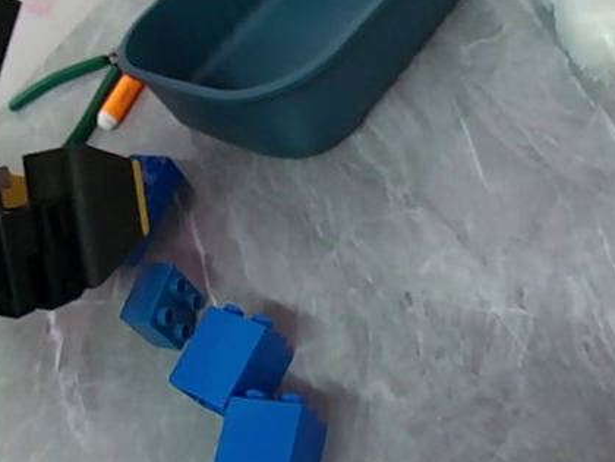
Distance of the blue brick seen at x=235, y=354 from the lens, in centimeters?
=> ~25.1 cm.
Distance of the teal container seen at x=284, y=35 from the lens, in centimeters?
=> ~39.6 cm.
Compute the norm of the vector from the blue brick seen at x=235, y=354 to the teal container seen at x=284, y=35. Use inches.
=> ~9.6 in.
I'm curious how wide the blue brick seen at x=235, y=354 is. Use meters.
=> ~0.042 m.
